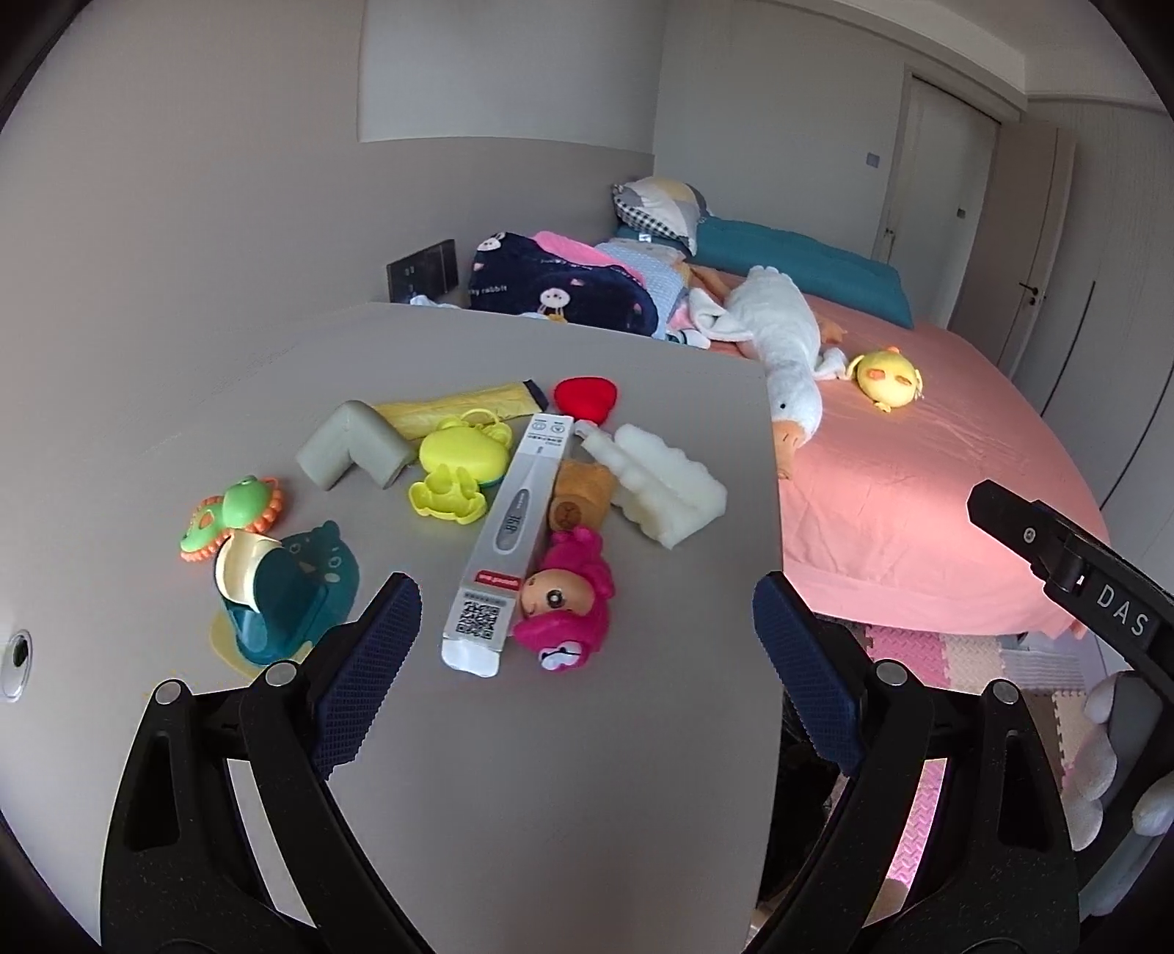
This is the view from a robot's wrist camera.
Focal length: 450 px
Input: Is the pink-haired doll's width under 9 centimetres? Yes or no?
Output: Yes
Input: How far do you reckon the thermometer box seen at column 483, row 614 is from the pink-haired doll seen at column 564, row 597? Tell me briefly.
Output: Approximately 3.5 centimetres.
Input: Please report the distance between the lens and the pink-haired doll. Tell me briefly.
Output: Estimated at 17.7 centimetres.
